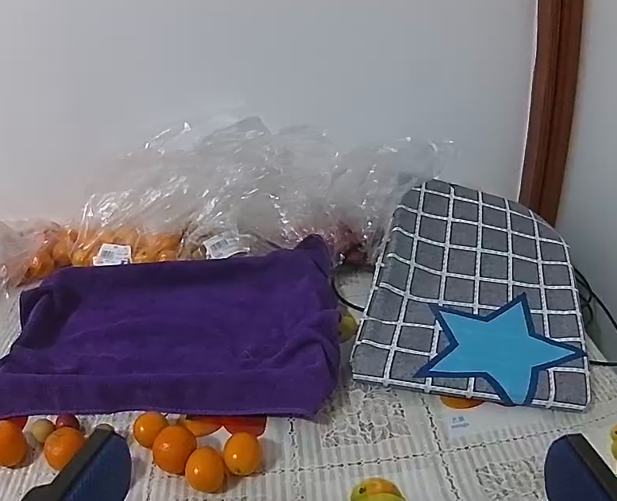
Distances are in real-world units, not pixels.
Input: Checking: how far is point 285,167 from point 11,356?
Output: 398 mm
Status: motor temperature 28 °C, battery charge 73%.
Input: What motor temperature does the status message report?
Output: The motor temperature is reported as 28 °C.
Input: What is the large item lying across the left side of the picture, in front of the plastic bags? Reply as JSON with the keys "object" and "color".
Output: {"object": "towel", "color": "purple"}
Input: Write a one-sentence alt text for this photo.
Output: A table holds a purple towel, a grey checked cloth item with a blue star, loose fruit and clear plastic bags of fruit against a pale wall.
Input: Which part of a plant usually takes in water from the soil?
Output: The roots
Input: depth from camera for the blue star located at 503,350
Output: 451 mm
Input: Please compute the straight-line distance between the blue star located at 503,350 and the purple towel located at 177,343.
Output: 341 mm
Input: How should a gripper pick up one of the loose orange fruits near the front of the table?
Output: Close gently around its middle and use only enough force to lift it, so the skin isn't bruised or split.
